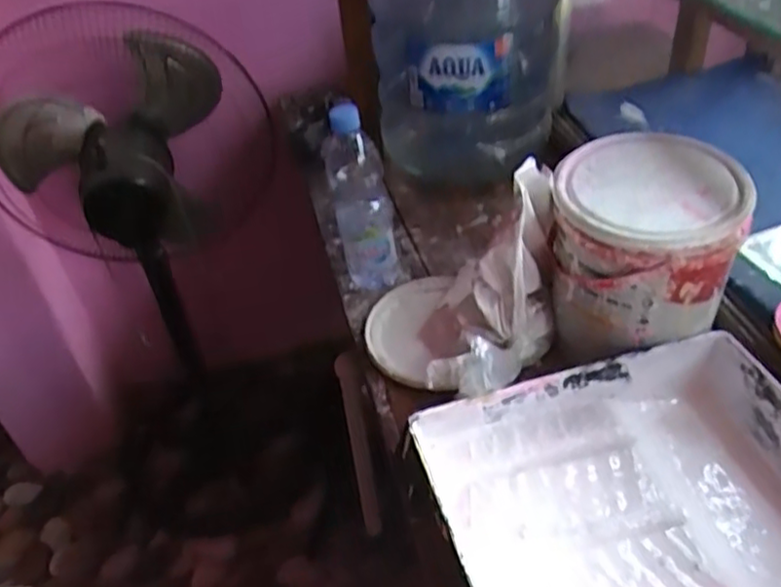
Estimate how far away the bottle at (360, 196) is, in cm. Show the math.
Opposite edges: (340, 102), (380, 288)
Physical span ≈ 23.1 cm
Span in the image = √((380 − 340)² + (288 − 102)²) = 190 px
Focal length ≈ 690 px
Distance from the camera = focal length × physical span / span in the image = 690 × 23.1 / 190 = 83.9 cm
